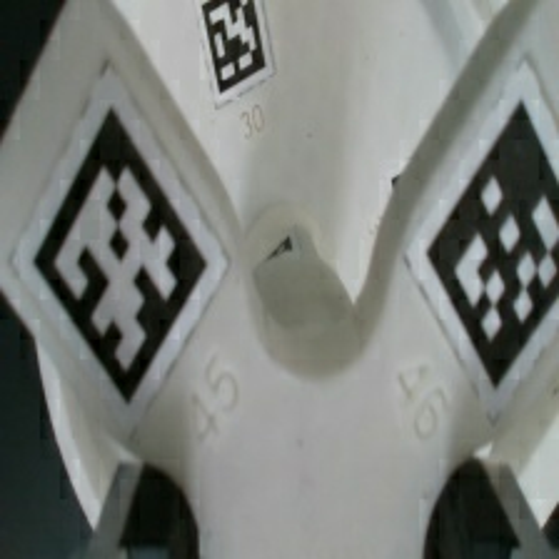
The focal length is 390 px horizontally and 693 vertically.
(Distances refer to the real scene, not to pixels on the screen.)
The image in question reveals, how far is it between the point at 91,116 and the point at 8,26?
15.3cm

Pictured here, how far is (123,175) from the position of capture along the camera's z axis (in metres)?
0.048

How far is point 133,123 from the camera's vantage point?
0.047m

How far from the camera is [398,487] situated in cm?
6.0

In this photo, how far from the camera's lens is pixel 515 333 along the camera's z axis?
0.055m

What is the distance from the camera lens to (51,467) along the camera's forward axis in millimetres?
193

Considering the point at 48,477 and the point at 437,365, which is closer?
the point at 437,365

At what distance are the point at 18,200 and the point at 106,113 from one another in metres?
0.012

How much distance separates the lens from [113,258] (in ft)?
0.164

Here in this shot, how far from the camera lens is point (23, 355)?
184 millimetres

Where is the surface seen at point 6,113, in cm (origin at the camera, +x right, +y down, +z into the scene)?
(-11.8, -3.9, 16.7)

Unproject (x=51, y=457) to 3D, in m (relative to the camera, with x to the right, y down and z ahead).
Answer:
(-0.113, 0.050, 0.192)

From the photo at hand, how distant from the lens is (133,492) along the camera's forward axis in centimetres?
5.6

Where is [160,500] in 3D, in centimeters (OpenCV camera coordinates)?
(-1.7, 1.8, 5.6)

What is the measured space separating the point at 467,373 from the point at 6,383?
0.670ft

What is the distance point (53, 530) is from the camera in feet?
0.651

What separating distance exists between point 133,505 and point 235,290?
0.075ft

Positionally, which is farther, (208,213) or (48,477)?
(48,477)
